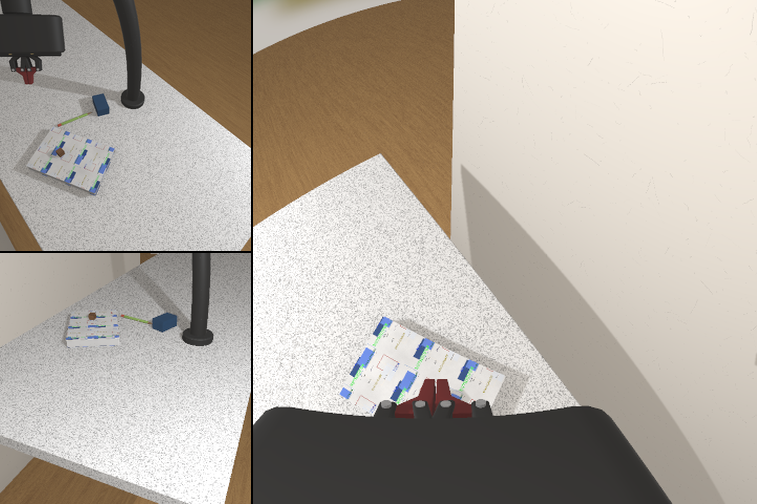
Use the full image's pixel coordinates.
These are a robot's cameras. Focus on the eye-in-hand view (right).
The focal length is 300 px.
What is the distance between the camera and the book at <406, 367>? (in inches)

16.3 inches

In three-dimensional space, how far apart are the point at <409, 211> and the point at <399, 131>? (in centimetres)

140.9 centimetres

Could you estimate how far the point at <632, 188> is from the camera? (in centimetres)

43.5 centimetres

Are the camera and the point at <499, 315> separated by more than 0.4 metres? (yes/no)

yes

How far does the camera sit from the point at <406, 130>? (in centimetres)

171.4 centimetres

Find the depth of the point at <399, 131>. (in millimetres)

1702 millimetres

